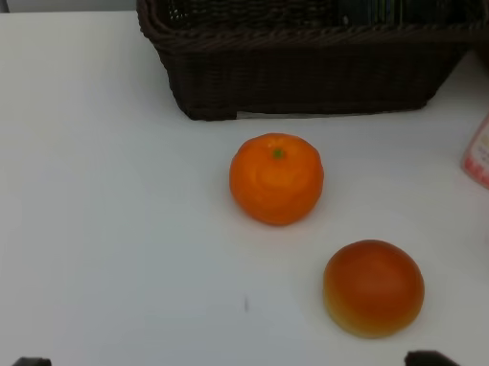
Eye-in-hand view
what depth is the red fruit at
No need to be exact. 36 cm
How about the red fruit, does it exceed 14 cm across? No
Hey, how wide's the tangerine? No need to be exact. 7 cm
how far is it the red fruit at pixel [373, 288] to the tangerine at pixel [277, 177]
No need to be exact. 11 cm
